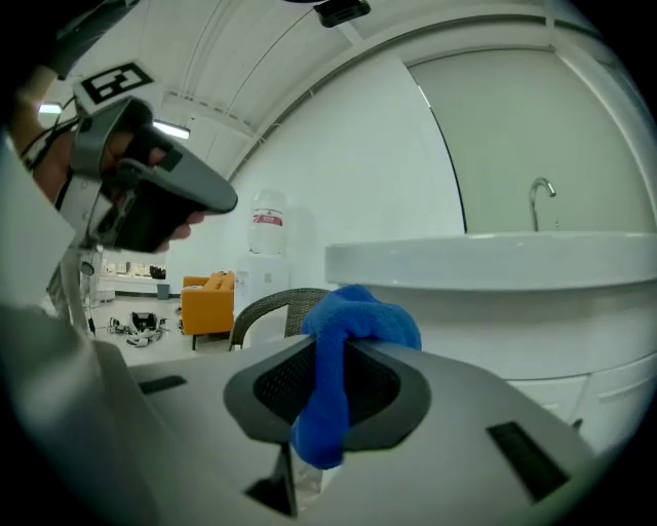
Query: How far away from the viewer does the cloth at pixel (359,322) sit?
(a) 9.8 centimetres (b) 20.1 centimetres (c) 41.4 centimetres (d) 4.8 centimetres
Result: a
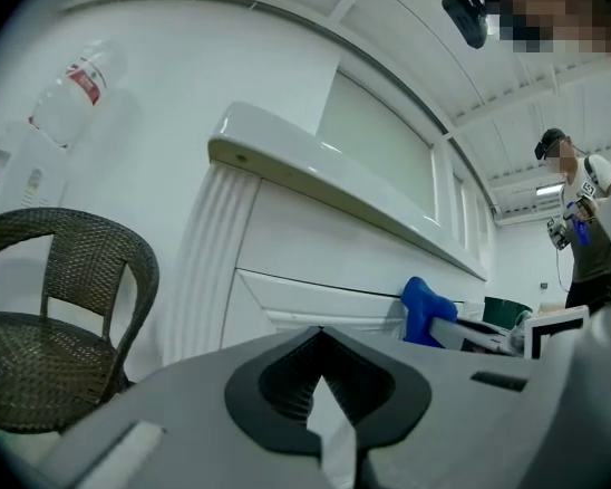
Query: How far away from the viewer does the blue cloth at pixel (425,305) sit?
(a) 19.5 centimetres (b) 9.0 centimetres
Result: a
